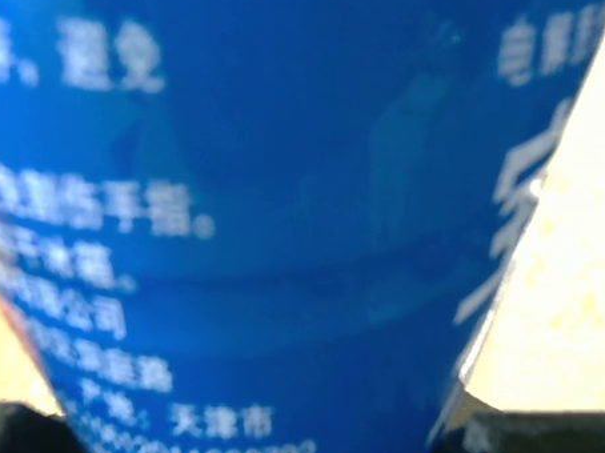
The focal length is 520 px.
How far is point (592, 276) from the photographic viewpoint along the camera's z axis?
23.6 centimetres

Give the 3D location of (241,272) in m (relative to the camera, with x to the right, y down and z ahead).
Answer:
(-0.005, 0.004, 0.046)

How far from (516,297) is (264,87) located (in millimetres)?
236

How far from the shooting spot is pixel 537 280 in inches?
9.64

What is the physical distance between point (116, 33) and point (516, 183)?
0.039 metres

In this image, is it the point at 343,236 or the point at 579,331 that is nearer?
the point at 343,236

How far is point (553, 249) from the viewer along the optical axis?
9.77 inches

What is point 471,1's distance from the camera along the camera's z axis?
1.58 inches

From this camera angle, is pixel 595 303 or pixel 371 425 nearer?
pixel 371 425

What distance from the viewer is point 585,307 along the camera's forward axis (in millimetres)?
232

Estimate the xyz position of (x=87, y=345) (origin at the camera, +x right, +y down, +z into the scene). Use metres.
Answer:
(-0.021, 0.012, 0.053)

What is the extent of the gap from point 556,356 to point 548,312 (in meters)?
0.021

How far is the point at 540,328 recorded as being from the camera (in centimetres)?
23.5

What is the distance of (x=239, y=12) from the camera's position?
37 mm

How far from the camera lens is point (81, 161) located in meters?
0.043

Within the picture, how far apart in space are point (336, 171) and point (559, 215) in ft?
0.808

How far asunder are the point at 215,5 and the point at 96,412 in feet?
0.144

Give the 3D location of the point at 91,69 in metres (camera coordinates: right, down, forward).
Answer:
(-0.016, -0.012, 0.039)

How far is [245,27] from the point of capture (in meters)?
0.038

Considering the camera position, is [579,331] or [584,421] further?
[579,331]

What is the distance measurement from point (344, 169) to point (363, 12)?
0.012 metres
